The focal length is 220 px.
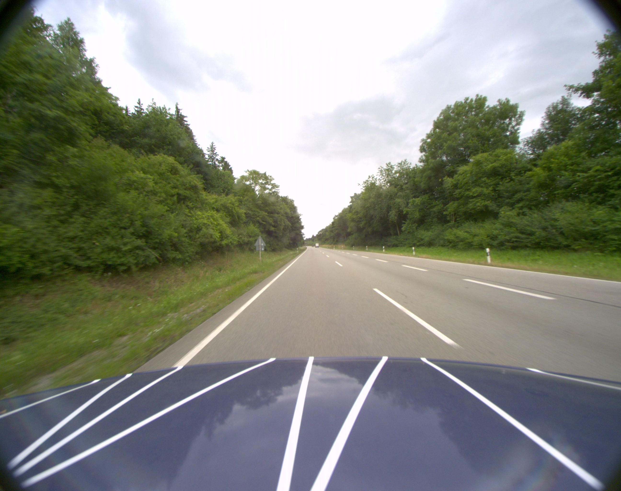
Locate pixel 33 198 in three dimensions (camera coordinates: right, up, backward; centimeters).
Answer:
(-776, 138, -609)

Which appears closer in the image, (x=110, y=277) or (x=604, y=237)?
(x=110, y=277)

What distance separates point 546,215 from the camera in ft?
52.1

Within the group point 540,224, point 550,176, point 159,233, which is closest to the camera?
point 159,233

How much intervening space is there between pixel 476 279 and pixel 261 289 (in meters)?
8.82

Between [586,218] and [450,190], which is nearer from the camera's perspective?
[586,218]

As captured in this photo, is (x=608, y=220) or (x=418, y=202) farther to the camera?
(x=418, y=202)

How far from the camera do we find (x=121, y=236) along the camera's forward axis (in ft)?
25.0

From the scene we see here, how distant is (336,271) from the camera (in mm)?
13109

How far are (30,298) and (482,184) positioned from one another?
30.7 metres

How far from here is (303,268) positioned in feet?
51.1

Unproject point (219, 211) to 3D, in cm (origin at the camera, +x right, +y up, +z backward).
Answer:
(-943, 374, -2220)

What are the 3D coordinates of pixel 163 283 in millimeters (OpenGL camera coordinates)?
(-6081, -1448, -8930)

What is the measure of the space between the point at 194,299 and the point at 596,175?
23440mm

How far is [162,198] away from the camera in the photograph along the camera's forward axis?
10.8 meters

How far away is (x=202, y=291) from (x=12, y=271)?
4.71 metres

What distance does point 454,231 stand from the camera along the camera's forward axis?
942 inches

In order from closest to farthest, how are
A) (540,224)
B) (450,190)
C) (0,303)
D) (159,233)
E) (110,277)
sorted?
(0,303) → (110,277) → (159,233) → (540,224) → (450,190)

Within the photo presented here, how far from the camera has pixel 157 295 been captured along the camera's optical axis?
26.1ft

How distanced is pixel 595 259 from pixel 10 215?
898 inches

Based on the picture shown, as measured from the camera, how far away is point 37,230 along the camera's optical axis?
5.52 metres

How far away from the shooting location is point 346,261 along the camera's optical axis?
2025 cm

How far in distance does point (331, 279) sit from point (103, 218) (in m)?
8.64
